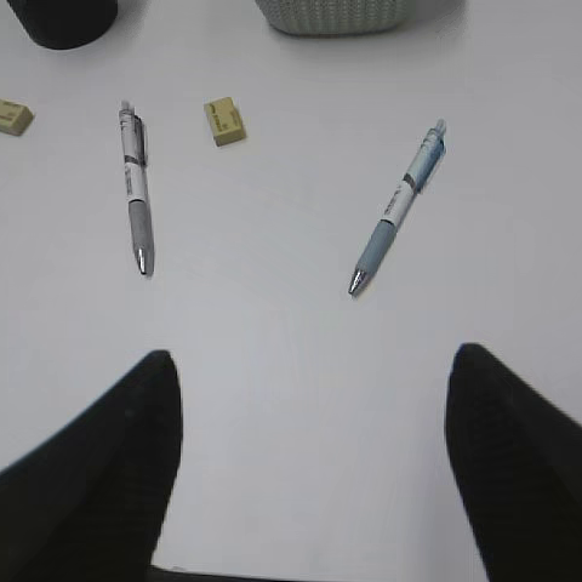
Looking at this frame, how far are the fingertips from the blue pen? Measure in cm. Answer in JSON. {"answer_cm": 27.7}
